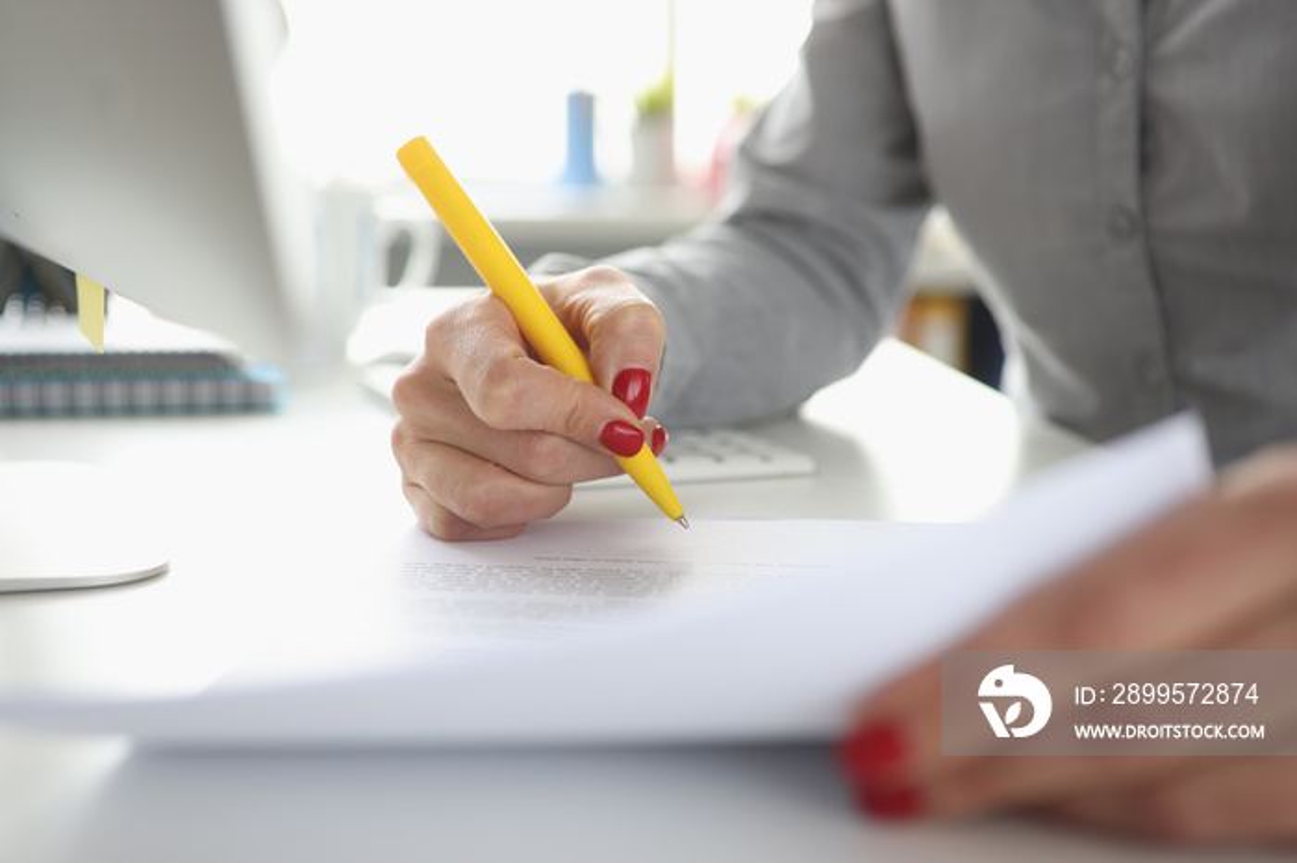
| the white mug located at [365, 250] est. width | 89mm |
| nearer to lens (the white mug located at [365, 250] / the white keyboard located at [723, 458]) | the white keyboard |
